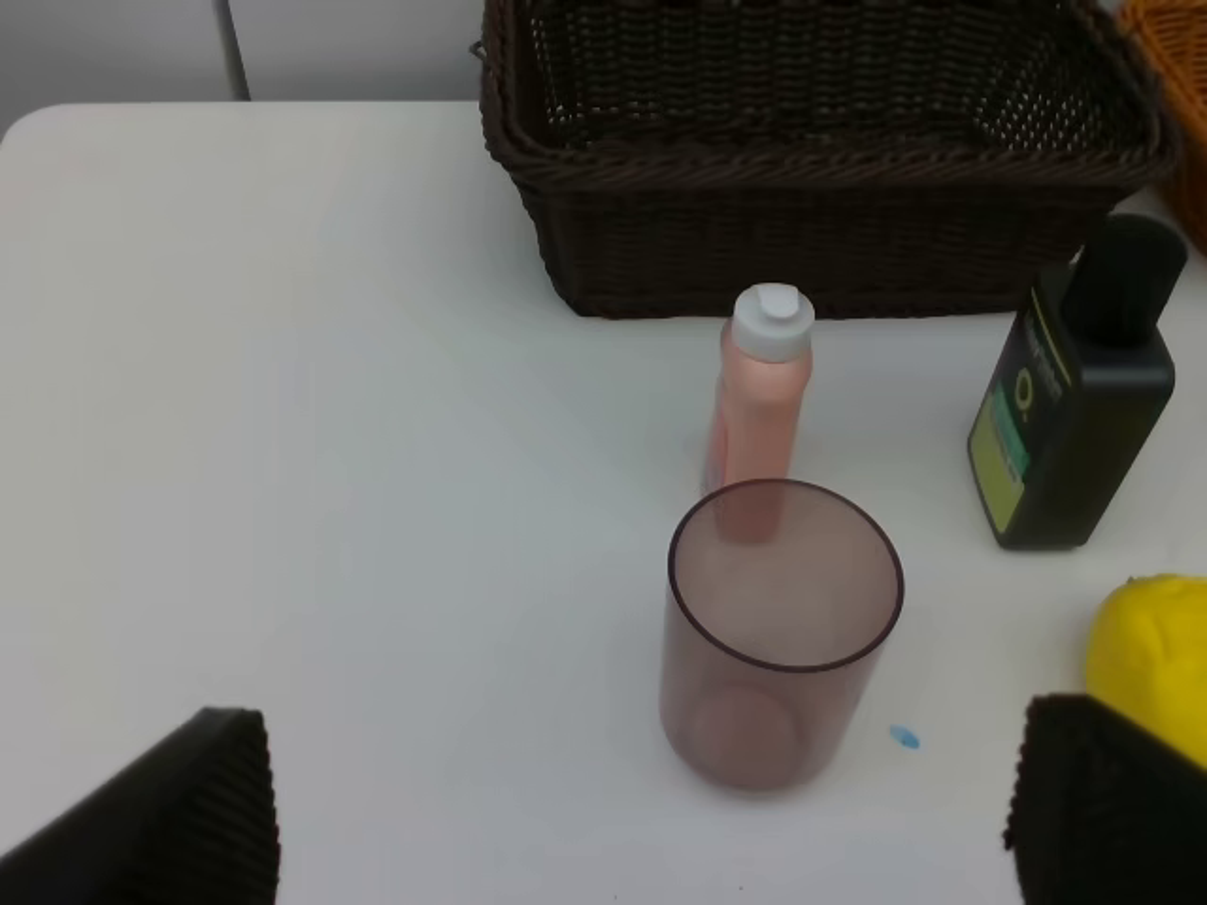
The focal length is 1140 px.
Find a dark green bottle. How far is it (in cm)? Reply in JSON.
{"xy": [1070, 406], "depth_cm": 40.1}
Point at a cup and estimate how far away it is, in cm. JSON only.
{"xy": [779, 632], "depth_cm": 37.4}
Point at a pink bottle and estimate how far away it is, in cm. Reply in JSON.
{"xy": [762, 406], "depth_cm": 40.5}
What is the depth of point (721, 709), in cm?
36.1
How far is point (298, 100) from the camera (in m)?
0.724
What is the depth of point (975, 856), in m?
0.394
